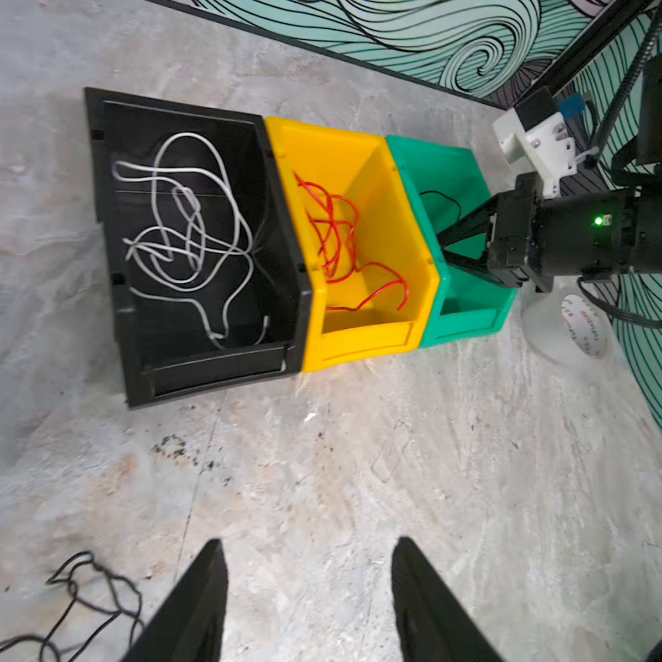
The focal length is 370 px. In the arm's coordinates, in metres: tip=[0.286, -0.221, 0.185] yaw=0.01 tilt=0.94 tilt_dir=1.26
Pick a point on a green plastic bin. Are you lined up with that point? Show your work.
Green plastic bin: pixel (443, 175)
Where the gripper would land, going straight down: (193, 531)
Gap right in the image ~ 0.219 m
Gap up in the image ~ 0.326 m
Image right, in the arm's axes = (cos(yaw), sin(yaw)) = (cos(0.01), sin(0.01)) = (1.000, 0.010)
Image up, in the arm's axes = (-sin(yaw), cos(yaw)) = (-0.010, 1.000)
Move = gap right * image right + gap up * image up = 0.219 * (1.000, 0.010) + 0.326 * (-0.010, 1.000) = (0.216, 0.328) m
Target = tip + move = (0.286, -0.221) + (0.216, 0.328) = (0.502, 0.107) m
Distance to move = sqrt(0.216**2 + 0.328**2) = 0.393 m
Lined up (within 0.02 m)? 0.393 >= 0.02, so no
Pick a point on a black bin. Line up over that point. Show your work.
Black bin: pixel (174, 364)
Where the gripper would land, going straight down: (193, 531)
Gap right in the image ~ -0.029 m
Gap up in the image ~ 0.089 m
Image right, in the arm's axes = (cos(yaw), sin(yaw)) = (cos(0.01), sin(0.01)) = (1.000, 0.010)
Image up, in the arm's axes = (-sin(yaw), cos(yaw)) = (-0.010, 1.000)
Move = gap right * image right + gap up * image up = -0.029 * (1.000, 0.010) + 0.089 * (-0.010, 1.000) = (-0.030, 0.089) m
Target = tip + move = (0.286, -0.221) + (-0.030, 0.089) = (0.256, -0.132) m
Distance to move = sqrt((-0.030)**2 + 0.089**2) = 0.094 m
Already lined up (within 0.02 m)? 0.094 >= 0.02, so no
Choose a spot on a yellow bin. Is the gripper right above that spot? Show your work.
Yellow bin: pixel (340, 159)
Where the gripper would land, going straight down: (193, 531)
Gap right in the image ~ 0.086 m
Gap up in the image ~ 0.283 m
Image right, in the arm's axes = (cos(yaw), sin(yaw)) = (cos(0.01), sin(0.01)) = (1.000, 0.010)
Image up, in the arm's axes = (-sin(yaw), cos(yaw)) = (-0.010, 1.000)
Move = gap right * image right + gap up * image up = 0.086 * (1.000, 0.010) + 0.283 * (-0.010, 1.000) = (0.083, 0.284) m
Target = tip + move = (0.286, -0.221) + (0.083, 0.284) = (0.369, 0.063) m
Distance to move = sqrt(0.083**2 + 0.284**2) = 0.296 m
Lined up (within 0.02 m)? 0.296 >= 0.02, so no
